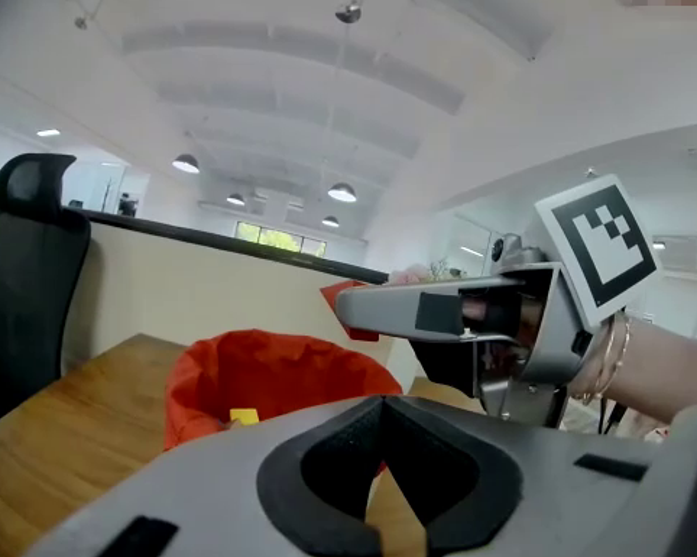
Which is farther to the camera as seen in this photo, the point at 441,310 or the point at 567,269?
the point at 441,310

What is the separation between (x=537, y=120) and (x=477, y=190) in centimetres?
94.5

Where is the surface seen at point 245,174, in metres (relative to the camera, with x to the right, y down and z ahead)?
(-2.739, -2.703, 5.291)

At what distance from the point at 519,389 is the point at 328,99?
3988 millimetres

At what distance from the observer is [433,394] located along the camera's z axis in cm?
50.7

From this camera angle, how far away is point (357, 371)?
0.711 feet

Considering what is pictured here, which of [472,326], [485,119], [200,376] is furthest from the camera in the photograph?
[485,119]

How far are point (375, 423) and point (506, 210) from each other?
429.5cm

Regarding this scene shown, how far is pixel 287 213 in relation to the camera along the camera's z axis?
5.874 metres

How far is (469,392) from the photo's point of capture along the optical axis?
141mm

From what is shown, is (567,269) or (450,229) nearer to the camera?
(567,269)

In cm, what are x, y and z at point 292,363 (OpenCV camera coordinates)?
(-6.4, 9.5, 23.6)

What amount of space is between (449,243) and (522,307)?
366.7cm

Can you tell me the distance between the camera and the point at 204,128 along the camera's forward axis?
3703 mm

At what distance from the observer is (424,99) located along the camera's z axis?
8.153 ft

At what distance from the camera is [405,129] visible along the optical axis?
315.1 cm

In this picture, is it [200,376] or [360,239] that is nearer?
[200,376]

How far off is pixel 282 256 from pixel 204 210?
630.3cm

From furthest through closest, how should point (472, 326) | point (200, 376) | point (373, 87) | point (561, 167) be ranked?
point (373, 87) → point (561, 167) → point (200, 376) → point (472, 326)

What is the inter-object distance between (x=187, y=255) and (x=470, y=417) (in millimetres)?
624

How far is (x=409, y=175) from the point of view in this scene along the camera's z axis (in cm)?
376.7

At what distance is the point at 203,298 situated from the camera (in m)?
0.501

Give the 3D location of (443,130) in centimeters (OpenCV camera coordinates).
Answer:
(136.0, -227.2, 276.8)
